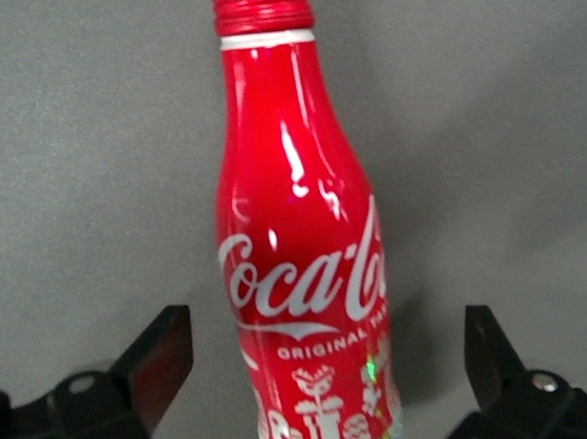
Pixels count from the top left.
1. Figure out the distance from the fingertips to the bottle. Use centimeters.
4.5
